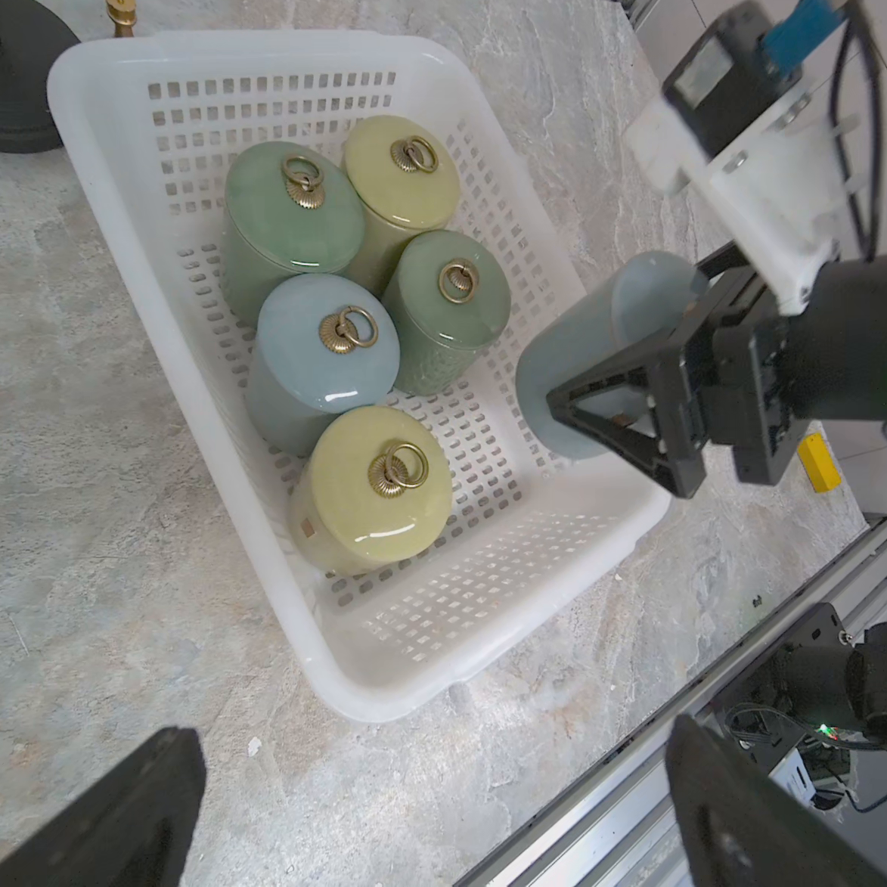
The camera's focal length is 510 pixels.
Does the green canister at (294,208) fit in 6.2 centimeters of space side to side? No.
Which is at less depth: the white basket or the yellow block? The white basket.
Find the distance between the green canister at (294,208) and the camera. 29 centimeters.
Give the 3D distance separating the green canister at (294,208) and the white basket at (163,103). 9 centimeters.
